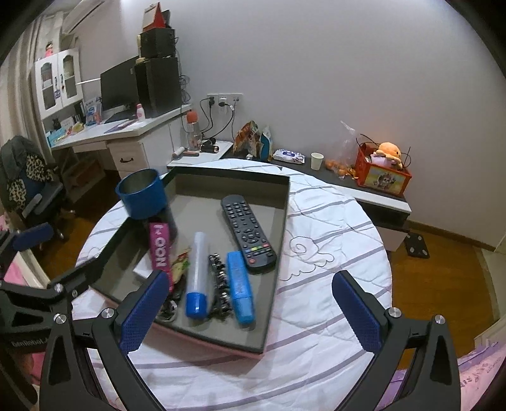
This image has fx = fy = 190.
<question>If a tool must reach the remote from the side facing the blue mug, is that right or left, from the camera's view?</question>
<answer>Left.</answer>
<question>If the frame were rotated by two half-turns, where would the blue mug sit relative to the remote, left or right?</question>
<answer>Left.</answer>
